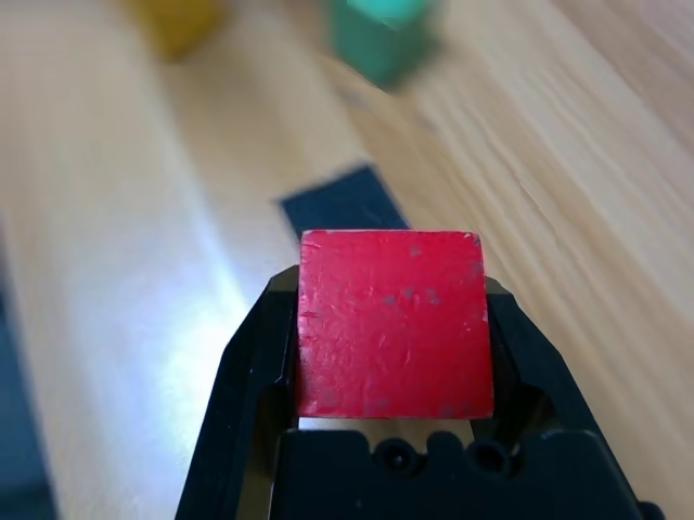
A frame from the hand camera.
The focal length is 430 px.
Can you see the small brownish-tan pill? no
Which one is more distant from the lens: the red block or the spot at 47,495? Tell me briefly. The spot at 47,495 is more distant.
